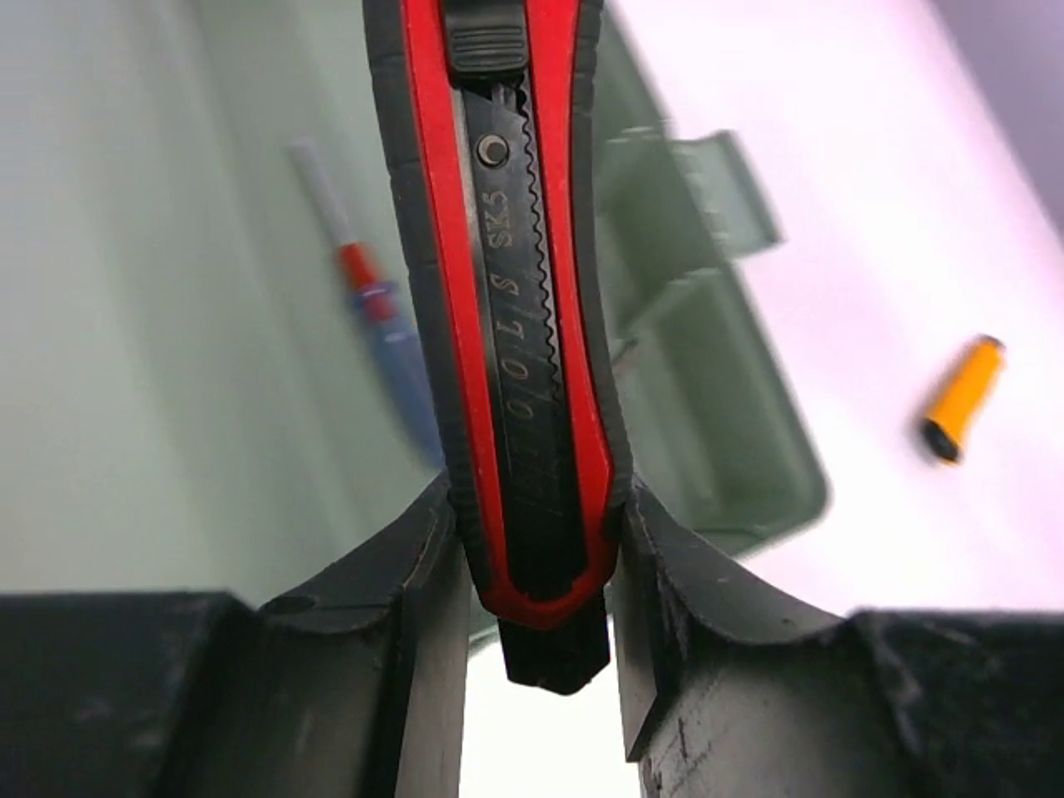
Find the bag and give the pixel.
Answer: No bag in view, so I can't say.
